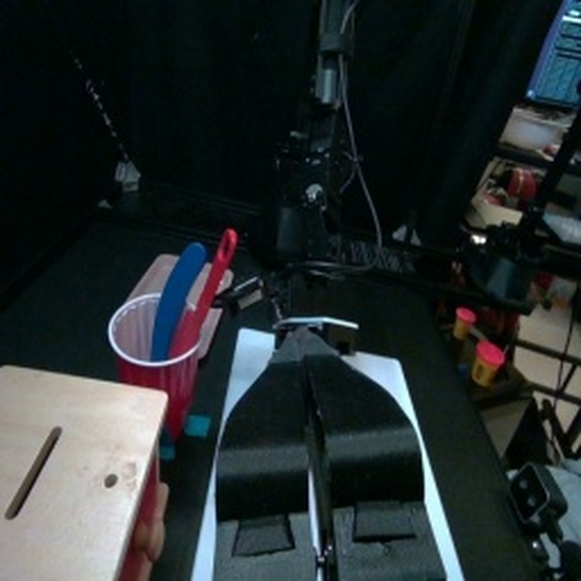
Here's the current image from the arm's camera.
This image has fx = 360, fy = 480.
distance camera to the spot at 427,146 (mm)	830
distance the spot at 416,357 to the spot at 386,361 (mm)	64
sensor-to-spot at 141,173 distance (mm)	895
closer: the spot at 89,450 or the spot at 386,361	spot at 89,450
the spot at 105,439 depth estimate (mm)	276
range the spot at 141,173 to the spot at 427,146 (mm)	700
the spot at 539,423 range from camera (mm)	1479
depth to the spot at 416,357 (mm)	617
